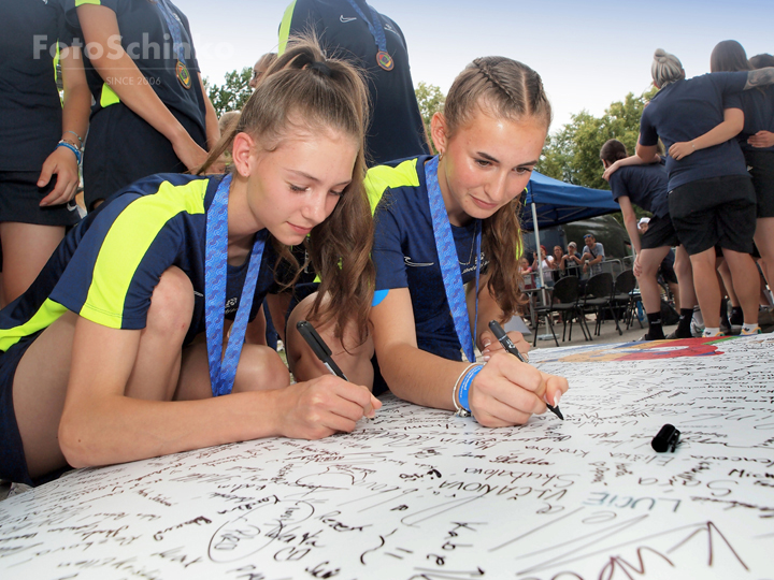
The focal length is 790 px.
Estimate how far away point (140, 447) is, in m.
1.03
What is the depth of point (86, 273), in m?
1.09
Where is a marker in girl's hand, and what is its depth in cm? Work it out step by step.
Location: (517, 354)
Edge pixels: (491, 321), (562, 420)
Span in the image = √((562 - 491)² + (420 - 321)²) = 122 px
Real span ≈ 17.6 cm
Depth = focal length · real span / span in the image = 790 · 17.6 / 122 = 114.0 cm
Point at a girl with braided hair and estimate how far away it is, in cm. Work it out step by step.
Location: (453, 254)
Edge pixels: (433, 405), (488, 57)
Span in the image = √((488 - 433)² + (405 - 57)²) = 352 px
Real span ≈ 58.9 cm
Depth = focal length · real span / span in the image = 790 · 58.9 / 352 = 132.2 cm
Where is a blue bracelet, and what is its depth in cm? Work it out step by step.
Location: (467, 386)
Edge pixels: (461, 406), (475, 365)
Span in the image = √((475 - 461)² + (406 - 365)²) = 43 px
Real span ≈ 5.9 cm
Depth = focal length · real span / span in the image = 790 · 5.9 / 43 = 108.4 cm
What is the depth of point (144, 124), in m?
1.55
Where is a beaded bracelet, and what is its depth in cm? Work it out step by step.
Location: (455, 393)
Edge pixels: (458, 416), (466, 366)
Span in the image = √((466 - 458)² + (416 - 366)²) = 51 px
Real span ≈ 7.1 cm
Depth = focal length · real span / span in the image = 790 · 7.1 / 51 = 110.0 cm
